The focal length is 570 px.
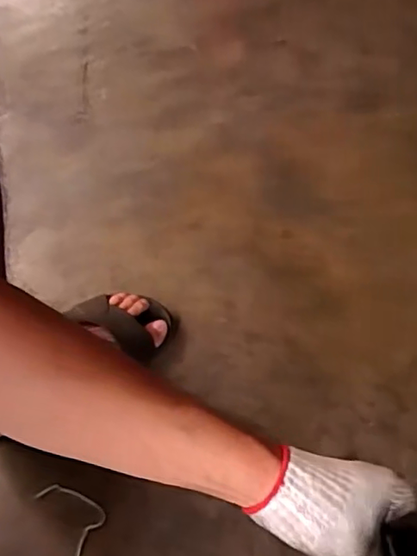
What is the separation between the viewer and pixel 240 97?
0.943 m

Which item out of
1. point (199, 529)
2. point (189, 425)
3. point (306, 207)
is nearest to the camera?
point (189, 425)

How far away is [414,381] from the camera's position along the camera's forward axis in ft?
2.312

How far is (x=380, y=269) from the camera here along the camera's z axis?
774 millimetres

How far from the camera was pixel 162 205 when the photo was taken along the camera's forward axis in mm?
823

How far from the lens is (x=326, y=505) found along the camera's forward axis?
0.353 metres

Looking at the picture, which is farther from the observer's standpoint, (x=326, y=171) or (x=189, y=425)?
(x=326, y=171)

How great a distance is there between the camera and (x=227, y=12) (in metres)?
1.049

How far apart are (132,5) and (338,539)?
39.31 inches

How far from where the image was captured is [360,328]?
0.735m

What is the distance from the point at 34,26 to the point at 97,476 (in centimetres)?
79.1

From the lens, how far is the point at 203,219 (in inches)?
32.24

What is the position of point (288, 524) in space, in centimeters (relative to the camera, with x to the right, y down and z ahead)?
(5.0, 15.5, 35.5)

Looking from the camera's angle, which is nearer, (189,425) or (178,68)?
(189,425)

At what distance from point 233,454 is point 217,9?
911 mm

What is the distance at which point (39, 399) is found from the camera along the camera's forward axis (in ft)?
1.175

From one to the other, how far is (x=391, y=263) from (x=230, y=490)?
1.620ft

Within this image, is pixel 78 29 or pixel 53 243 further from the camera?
pixel 78 29

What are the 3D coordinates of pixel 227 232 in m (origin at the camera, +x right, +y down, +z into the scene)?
(0.027, -0.064, 0.809)

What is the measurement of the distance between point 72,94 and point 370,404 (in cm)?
66.4

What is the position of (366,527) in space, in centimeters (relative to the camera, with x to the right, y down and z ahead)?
(9.8, 15.4, 35.0)

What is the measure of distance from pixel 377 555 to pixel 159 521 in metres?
0.325

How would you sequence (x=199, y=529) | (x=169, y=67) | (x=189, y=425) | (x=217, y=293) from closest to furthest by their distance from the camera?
(x=189, y=425) < (x=199, y=529) < (x=217, y=293) < (x=169, y=67)
